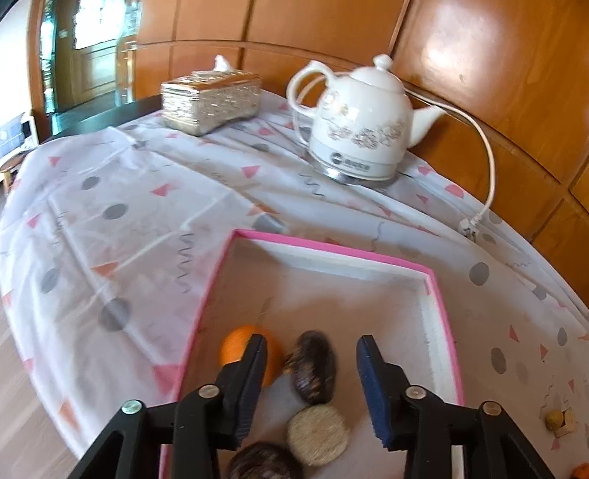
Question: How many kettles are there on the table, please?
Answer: There is one kettle.

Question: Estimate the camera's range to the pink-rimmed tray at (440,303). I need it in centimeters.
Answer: 20.0

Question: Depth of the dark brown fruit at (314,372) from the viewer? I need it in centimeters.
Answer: 13.0

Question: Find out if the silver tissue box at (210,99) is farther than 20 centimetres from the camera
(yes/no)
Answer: yes

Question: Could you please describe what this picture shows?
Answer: A black gripper is over a pink-rimmed container holding several rounded items, on a table with a patterned white cloth, with a white kettle and a tissue box behind it.

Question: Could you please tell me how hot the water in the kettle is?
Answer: I'm sorry, but the photo can't show the temperature of any water inside the kettle.

